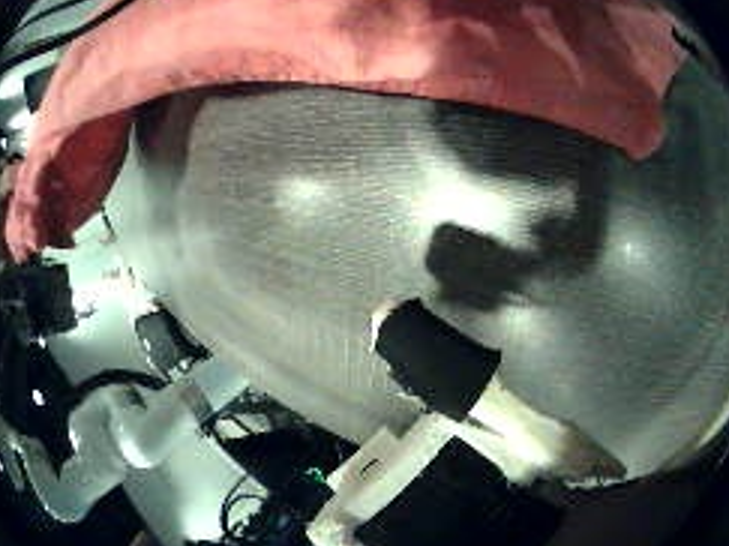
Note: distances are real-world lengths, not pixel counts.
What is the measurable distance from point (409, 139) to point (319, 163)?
4.7 cm

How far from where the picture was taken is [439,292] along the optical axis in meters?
0.102

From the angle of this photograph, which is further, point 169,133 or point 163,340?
point 163,340

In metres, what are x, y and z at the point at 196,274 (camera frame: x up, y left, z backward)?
(-0.004, 0.194, -0.221)

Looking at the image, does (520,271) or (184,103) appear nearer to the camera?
(520,271)

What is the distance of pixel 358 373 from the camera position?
14.9cm

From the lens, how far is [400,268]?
0.349 ft

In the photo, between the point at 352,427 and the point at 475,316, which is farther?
the point at 352,427

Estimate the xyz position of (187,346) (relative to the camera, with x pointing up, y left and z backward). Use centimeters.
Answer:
(-54.5, 125.8, -130.2)

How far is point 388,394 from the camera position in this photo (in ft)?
0.472

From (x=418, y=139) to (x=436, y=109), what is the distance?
1.4cm

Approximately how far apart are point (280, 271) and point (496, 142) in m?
0.140

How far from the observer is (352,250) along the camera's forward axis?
11.4 centimetres

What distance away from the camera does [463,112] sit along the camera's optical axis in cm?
6.9

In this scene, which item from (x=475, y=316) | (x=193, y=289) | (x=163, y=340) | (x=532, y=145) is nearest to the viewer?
(x=532, y=145)

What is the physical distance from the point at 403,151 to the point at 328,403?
0.201 meters

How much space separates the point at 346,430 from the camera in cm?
19.2

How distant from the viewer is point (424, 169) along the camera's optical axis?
8.5 centimetres

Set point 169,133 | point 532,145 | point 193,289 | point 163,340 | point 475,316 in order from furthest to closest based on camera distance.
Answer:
point 163,340 → point 193,289 → point 169,133 → point 475,316 → point 532,145

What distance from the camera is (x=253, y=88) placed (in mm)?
103

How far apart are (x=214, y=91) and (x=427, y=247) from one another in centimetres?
19.1

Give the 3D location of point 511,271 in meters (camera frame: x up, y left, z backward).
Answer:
(0.000, -0.061, -0.084)

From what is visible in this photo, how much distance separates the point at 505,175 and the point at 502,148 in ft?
0.034
